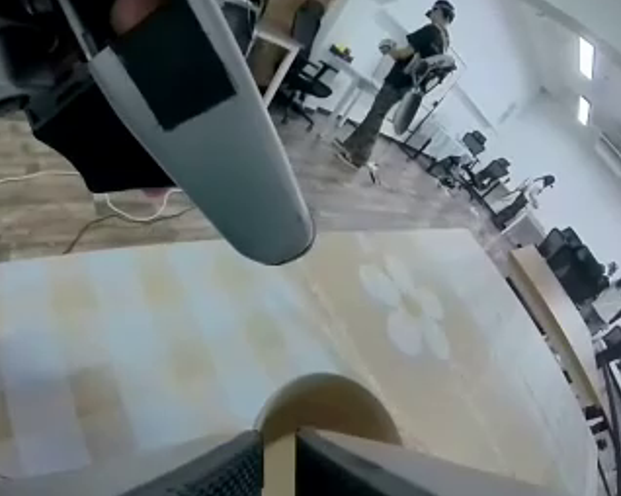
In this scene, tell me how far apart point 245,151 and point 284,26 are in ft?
10.612

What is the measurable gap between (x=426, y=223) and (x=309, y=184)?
67.24 inches

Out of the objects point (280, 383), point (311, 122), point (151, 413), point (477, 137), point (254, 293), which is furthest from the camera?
point (477, 137)

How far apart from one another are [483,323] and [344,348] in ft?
1.276

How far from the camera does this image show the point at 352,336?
311mm

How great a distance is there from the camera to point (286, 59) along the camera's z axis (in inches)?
92.84

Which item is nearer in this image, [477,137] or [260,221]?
[260,221]

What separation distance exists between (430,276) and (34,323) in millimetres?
556

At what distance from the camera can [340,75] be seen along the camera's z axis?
3.170 m

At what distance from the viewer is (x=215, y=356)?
21.4 centimetres

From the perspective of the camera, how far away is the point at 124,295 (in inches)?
7.96

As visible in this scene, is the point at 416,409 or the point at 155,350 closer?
the point at 155,350

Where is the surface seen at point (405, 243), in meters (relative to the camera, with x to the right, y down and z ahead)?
(0.178, -0.011, 0.552)

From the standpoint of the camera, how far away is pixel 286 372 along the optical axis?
0.239m

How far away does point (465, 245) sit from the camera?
0.790m

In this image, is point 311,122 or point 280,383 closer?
point 280,383

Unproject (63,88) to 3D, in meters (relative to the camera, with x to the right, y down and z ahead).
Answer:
(-0.081, -0.058, 0.076)

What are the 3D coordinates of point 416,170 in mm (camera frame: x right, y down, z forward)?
(1775, -1298, 4856)

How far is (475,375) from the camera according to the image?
1.316ft

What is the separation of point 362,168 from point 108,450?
11.442ft

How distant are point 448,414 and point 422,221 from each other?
3.322 meters

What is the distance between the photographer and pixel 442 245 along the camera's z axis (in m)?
0.668

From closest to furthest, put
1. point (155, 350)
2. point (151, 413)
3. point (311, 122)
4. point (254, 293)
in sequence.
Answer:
point (151, 413), point (155, 350), point (254, 293), point (311, 122)
